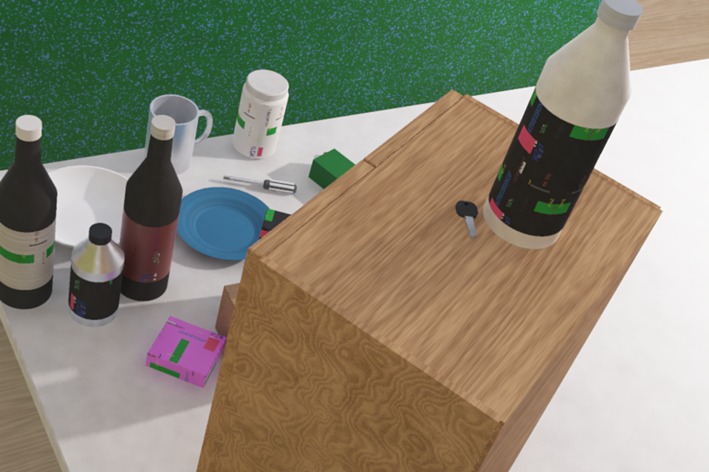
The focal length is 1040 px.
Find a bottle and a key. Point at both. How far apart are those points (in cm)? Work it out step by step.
Bottle: pixel (95, 278), depth ~ 137.8 cm
Key: pixel (468, 214), depth ~ 88.3 cm
Gap in the image plane ~ 44.7 cm
Depth gap = 137.8 - 88.3 = 49.5 cm
Straight-line distance = sqrt(gap in the image plane**2 + depth gap**2) = sqrt(44.7**2 + 49.5**2) = 66.7 cm
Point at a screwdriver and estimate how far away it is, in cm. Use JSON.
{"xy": [267, 184], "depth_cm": 172.5}
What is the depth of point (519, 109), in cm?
209.2
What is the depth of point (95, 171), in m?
1.625
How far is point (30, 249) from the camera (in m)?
1.362
